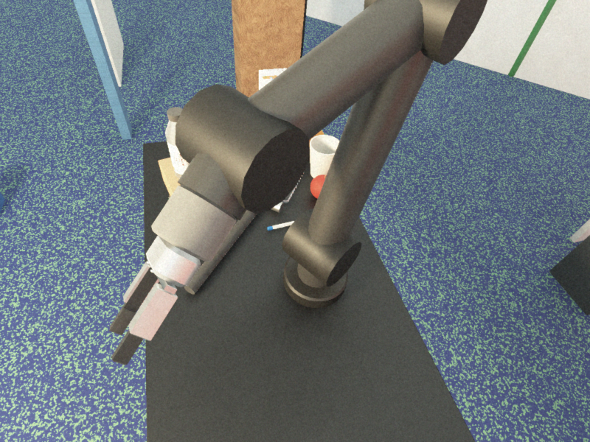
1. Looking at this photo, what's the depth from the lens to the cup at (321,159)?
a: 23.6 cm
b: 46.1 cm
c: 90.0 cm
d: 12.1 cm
c
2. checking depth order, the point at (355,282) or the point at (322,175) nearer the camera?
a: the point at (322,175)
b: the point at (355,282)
b
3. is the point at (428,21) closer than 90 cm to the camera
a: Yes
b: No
a
